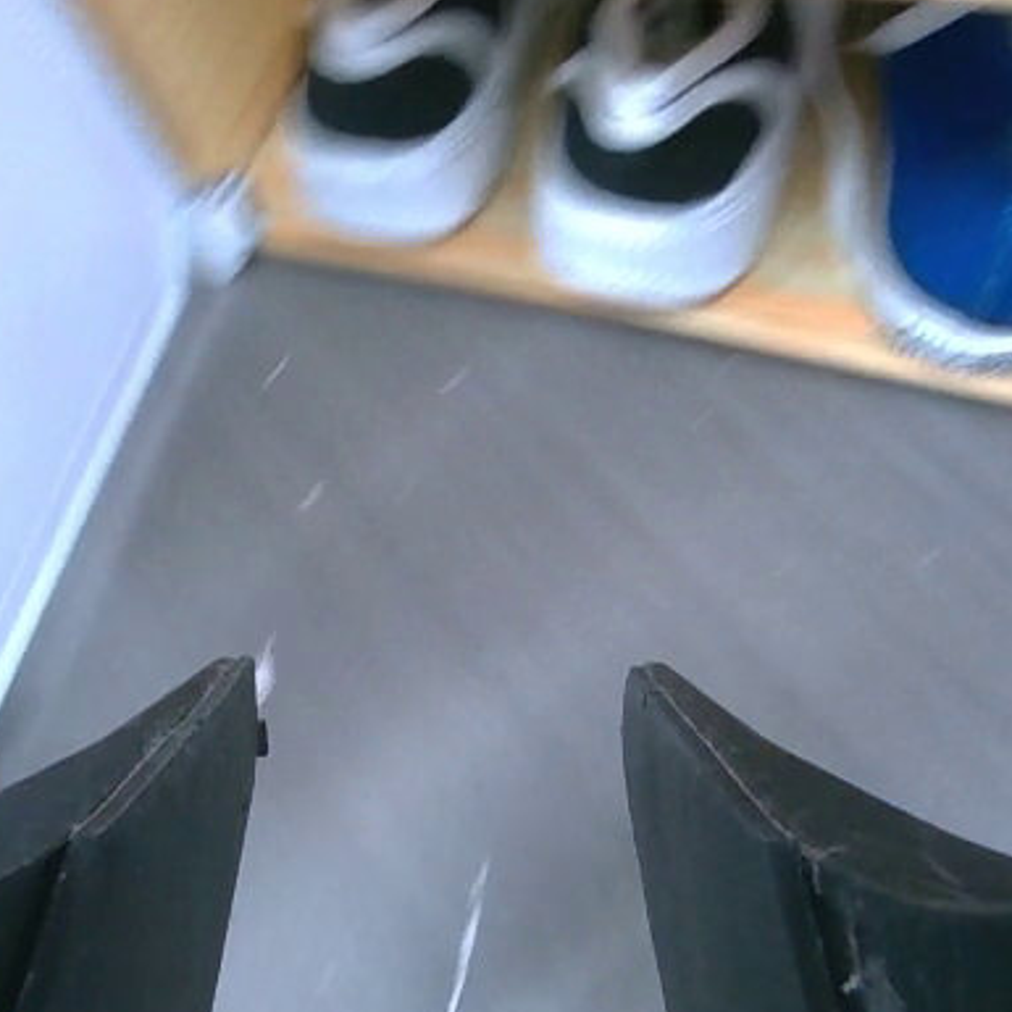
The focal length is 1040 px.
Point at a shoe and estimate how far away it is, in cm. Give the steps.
Position in the image: (666, 140)
Edge pixels: (552, 112), (787, 169)
Apparent size = √((787 − 552)² + (169 − 112)²) = 242 px
Real size ≈ 7.5 cm
Distance = focal length × real size ÷ apparent size = 1040 × 7.5 ÷ 242 = 32.2 cm
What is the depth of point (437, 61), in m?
0.336
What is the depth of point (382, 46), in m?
0.324
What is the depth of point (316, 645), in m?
0.346
